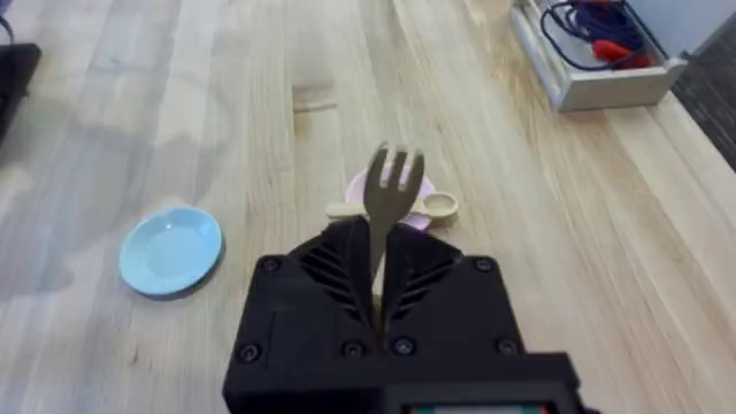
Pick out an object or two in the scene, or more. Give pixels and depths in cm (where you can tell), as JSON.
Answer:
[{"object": "wooden fork", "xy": [390, 197]}, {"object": "pale wooden utensil", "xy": [427, 209], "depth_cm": 34.8}, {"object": "light-blue plate", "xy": [173, 250], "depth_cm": 34.3}]

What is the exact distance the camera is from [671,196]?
0.376m

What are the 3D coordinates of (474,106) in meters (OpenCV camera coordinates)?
(0.106, -0.099, 0.440)

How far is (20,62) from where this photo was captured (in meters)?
0.466

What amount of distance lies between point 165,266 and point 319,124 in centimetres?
19.4

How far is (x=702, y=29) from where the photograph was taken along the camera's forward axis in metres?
0.380

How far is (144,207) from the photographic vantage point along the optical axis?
372 mm

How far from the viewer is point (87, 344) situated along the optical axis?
30.5 cm

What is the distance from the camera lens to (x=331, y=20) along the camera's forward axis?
527 mm

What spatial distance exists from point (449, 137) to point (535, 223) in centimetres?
11.8

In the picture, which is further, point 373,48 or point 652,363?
point 373,48

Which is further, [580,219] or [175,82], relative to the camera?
[175,82]

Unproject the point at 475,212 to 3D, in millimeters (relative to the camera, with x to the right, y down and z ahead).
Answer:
(90, 10, 368)

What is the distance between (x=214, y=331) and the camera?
31.0 cm

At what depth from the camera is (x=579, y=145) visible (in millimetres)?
410

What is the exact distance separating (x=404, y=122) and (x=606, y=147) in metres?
0.198

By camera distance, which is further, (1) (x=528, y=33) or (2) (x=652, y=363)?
(1) (x=528, y=33)

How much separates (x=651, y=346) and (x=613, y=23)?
0.329 metres
